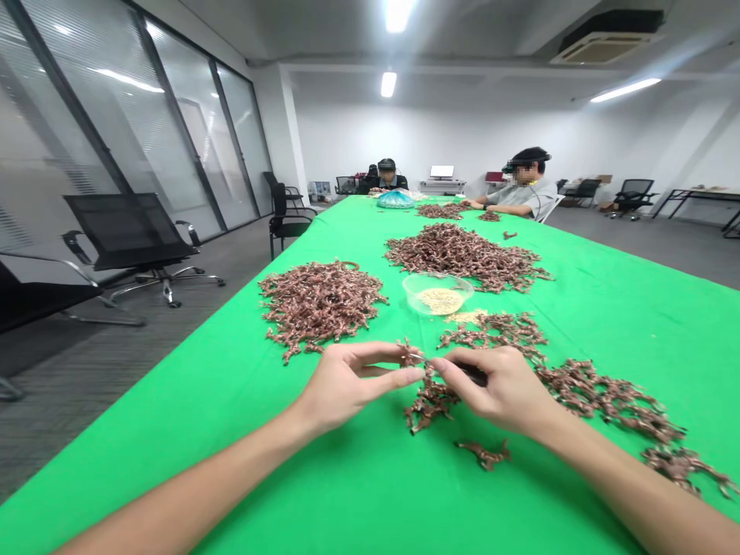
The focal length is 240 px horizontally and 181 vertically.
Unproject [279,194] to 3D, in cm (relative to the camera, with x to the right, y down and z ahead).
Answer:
(-85.2, -104.3, 232.7)

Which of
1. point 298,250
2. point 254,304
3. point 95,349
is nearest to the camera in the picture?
point 254,304

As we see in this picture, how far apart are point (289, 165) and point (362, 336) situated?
4965mm

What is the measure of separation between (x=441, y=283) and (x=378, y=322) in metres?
0.23

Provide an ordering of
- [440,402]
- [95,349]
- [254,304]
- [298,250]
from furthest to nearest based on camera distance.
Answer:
[95,349], [298,250], [254,304], [440,402]

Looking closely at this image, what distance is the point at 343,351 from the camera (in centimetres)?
24.7

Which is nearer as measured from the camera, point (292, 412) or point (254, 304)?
point (292, 412)

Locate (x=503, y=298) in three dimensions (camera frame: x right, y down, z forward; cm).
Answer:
(30.1, 6.3, 53.8)

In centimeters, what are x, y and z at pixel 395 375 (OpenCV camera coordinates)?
(2.5, 12.4, 23.1)

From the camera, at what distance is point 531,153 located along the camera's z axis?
61.43 inches

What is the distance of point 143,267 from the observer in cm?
180.9

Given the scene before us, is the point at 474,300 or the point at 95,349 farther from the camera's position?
the point at 95,349

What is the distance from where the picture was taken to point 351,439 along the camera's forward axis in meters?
0.26

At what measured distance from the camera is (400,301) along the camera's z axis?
523 millimetres

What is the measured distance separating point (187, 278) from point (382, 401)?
2305 mm

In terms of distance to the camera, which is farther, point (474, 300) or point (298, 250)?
point (298, 250)

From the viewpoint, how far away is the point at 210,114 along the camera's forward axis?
503.8 cm

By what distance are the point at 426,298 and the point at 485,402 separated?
1.059ft

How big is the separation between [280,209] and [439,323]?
2.28 m

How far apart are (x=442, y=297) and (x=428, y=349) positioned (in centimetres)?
16.0

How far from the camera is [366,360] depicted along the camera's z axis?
0.27m

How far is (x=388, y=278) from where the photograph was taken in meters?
0.63

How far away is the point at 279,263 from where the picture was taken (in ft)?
2.43
